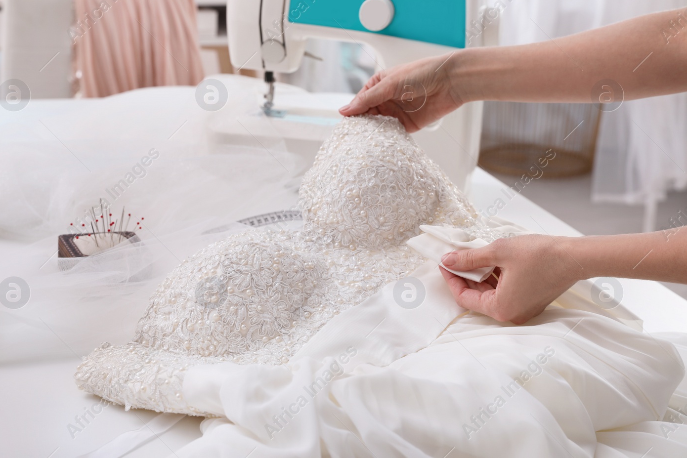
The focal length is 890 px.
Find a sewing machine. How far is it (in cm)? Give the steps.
Position in the image: (354, 19)
Edges: (228, 33), (496, 43)
Size in the image = √((496 - 228)² + (43 - 33)²) = 268 px
Physical size ≈ 39.4 cm
Depth = focal length × physical size / size in the image = 890 × 39.4 / 268 = 130.8 cm
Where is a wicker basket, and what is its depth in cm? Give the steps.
Position in the image: (538, 138)
Edges: (482, 138), (595, 136)
Size in the image = √((595 - 482)² + (138 - 136)²) = 113 px
Physical size ≈ 34.2 cm
Depth = focal length × physical size / size in the image = 890 × 34.2 / 113 = 269.4 cm
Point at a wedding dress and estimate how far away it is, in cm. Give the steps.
Position in the image: (287, 268)
Edges: (104, 397), (436, 166)
Size in the image = √((436 - 104)² + (397 - 166)²) = 404 px
Physical size ≈ 42.9 cm
Depth = focal length × physical size / size in the image = 890 × 42.9 / 404 = 94.5 cm
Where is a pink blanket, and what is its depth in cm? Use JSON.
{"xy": [121, 23], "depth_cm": 197.8}
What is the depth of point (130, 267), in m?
0.99
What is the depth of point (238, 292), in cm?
90.2
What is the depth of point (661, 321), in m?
1.04
